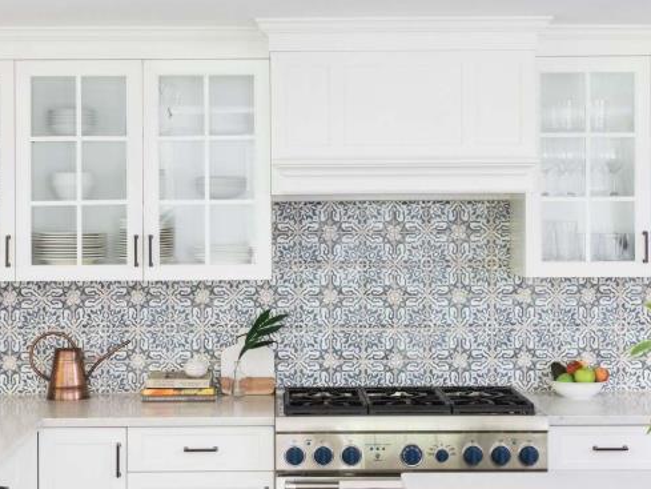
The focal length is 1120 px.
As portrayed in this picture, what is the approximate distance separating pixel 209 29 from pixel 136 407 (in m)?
1.48

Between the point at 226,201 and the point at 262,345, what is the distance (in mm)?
628

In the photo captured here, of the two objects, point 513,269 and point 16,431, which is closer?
point 16,431

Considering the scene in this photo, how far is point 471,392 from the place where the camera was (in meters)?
4.50

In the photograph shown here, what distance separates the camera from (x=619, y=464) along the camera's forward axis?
163 inches

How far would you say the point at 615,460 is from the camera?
4127 mm

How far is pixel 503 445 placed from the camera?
159 inches

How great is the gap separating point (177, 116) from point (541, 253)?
151 centimetres

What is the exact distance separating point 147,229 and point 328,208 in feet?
2.55

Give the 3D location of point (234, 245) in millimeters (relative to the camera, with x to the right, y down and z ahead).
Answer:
(-351, 5, 4361)

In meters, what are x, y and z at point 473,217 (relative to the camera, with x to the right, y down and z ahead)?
(0.62, -0.11, 4.66)

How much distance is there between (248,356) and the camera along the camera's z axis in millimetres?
4652

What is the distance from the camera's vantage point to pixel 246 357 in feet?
15.3

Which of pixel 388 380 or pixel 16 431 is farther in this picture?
pixel 388 380

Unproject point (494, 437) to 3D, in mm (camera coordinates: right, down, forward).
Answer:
(615, 702, 4062)

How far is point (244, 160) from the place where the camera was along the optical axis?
14.3 ft

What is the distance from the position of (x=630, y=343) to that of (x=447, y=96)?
1.36 metres

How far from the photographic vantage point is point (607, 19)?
4146 mm

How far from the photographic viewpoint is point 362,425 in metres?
4.06

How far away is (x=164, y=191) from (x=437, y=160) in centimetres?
107
